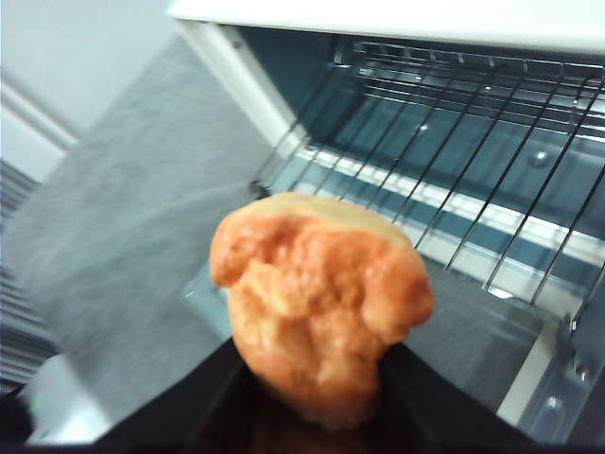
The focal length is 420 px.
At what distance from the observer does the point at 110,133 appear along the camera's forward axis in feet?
2.298

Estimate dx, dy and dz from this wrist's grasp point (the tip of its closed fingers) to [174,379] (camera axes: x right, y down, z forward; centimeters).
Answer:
(-12.5, 11.1, 26.7)

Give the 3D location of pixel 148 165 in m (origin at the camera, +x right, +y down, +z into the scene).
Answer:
(-0.226, -0.085, 0.599)

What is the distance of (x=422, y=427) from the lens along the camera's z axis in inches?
2.76

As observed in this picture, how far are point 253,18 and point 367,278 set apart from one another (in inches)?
7.73

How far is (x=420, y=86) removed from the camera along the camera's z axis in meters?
0.391

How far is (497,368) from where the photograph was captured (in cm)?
27.6

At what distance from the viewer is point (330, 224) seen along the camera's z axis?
0.091 metres

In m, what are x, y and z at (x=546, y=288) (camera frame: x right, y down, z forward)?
(0.159, 0.042, 0.287)

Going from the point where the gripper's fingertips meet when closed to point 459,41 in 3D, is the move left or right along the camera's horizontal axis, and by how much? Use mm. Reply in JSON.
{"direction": "right", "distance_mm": 56}

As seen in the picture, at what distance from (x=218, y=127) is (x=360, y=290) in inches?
20.50

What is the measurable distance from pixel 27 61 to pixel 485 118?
137.9cm

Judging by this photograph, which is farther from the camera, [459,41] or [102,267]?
[102,267]

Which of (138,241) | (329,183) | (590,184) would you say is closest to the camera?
(590,184)

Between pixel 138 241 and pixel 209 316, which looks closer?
pixel 209 316

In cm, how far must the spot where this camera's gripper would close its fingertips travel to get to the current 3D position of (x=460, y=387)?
20.1

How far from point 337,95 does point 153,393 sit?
328 mm

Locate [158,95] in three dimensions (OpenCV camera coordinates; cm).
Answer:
(-24.6, -21.2, 69.4)

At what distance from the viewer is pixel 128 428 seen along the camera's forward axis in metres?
0.070

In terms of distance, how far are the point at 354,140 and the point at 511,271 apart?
0.591 ft

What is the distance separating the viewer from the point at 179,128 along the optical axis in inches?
24.10

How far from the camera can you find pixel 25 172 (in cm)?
141.7

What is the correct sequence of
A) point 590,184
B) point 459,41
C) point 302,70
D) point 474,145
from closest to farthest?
point 459,41
point 590,184
point 474,145
point 302,70

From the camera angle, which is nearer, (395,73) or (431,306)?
(431,306)

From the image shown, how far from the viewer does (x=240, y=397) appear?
91 millimetres

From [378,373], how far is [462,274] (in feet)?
0.802

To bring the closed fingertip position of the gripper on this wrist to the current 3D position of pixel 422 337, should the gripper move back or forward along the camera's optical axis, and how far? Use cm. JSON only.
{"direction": "forward", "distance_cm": 18.4}
